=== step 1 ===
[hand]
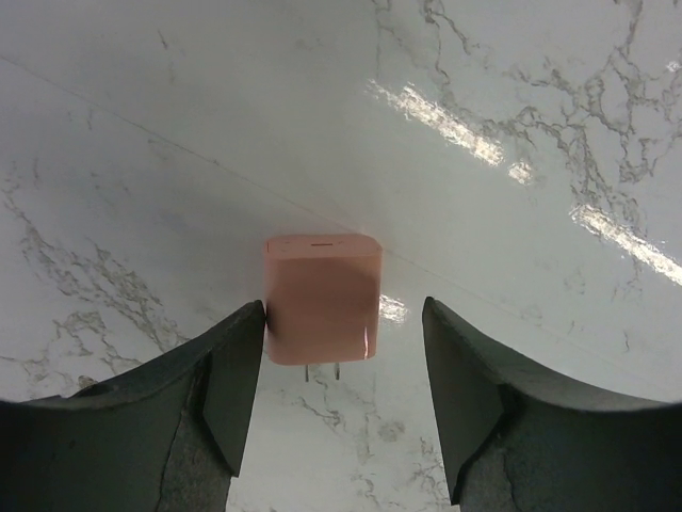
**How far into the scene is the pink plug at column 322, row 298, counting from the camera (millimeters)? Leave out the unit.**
146

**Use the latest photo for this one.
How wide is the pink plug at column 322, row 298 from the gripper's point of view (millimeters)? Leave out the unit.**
41

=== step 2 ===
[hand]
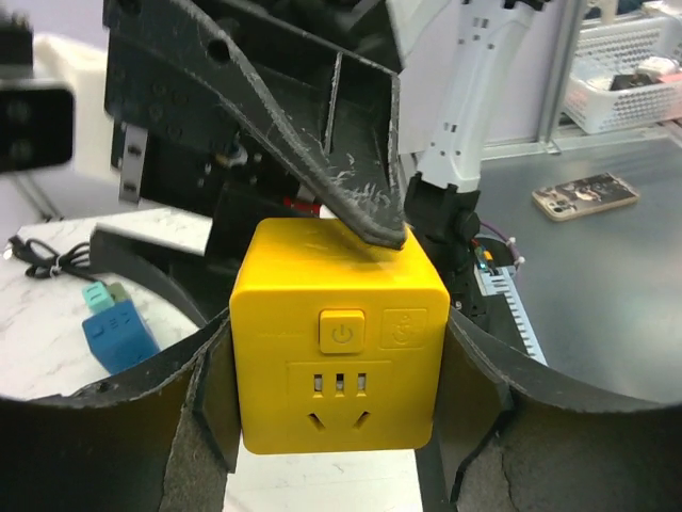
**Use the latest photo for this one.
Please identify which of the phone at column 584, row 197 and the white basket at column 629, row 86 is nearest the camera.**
phone

